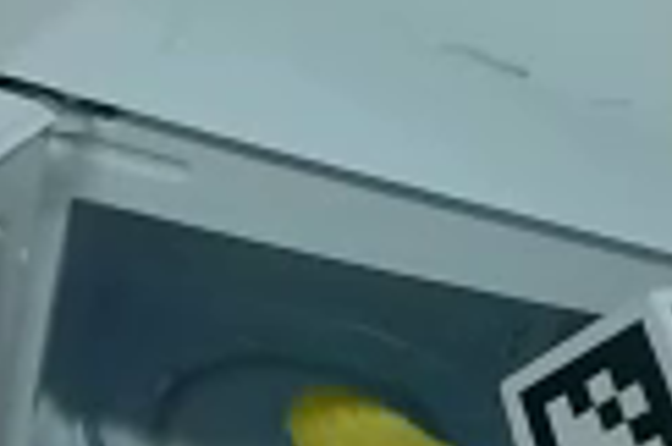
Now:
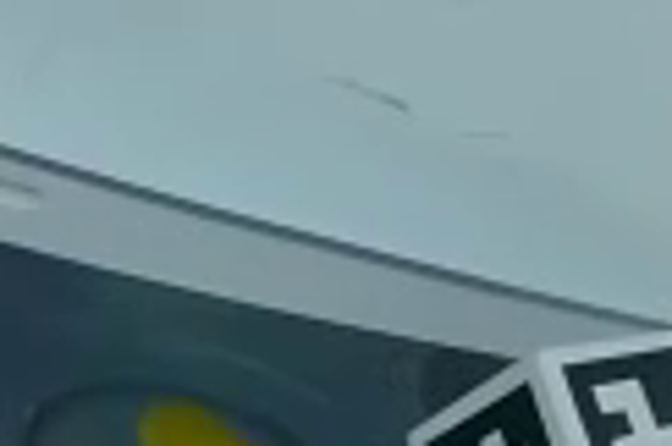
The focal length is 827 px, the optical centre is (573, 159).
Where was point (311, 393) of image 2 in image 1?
[440, 361]
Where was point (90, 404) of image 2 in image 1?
[227, 375]
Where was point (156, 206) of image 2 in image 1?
[305, 174]
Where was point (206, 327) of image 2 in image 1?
[334, 298]
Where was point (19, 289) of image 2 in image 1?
[159, 261]
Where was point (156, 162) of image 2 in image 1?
[300, 130]
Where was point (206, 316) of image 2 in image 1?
[334, 287]
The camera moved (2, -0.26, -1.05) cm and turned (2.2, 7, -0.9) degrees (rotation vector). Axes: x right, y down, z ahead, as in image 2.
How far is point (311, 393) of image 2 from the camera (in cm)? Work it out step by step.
Same point in image 1: (440, 361)
Lens distortion: too large to triangulate
Depth ≈ 55.5 cm
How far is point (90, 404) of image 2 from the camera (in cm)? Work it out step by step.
Same point in image 1: (227, 375)
Lens distortion: too large to triangulate
Depth ≈ 43.7 cm
